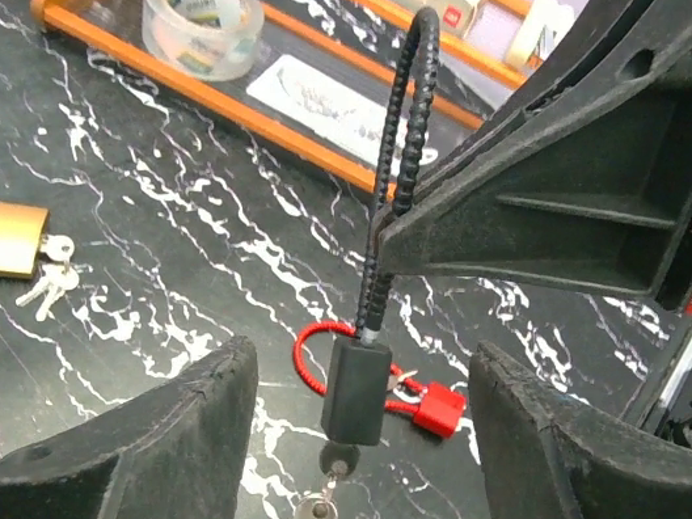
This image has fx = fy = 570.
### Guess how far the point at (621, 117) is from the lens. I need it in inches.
5.7 inches

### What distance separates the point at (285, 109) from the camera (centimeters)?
56.2 centimeters

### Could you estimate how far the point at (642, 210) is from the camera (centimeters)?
15.2 centimeters

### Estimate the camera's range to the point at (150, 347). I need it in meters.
0.400 meters

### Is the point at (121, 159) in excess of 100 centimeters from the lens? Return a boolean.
False

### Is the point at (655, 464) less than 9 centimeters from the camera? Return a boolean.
True

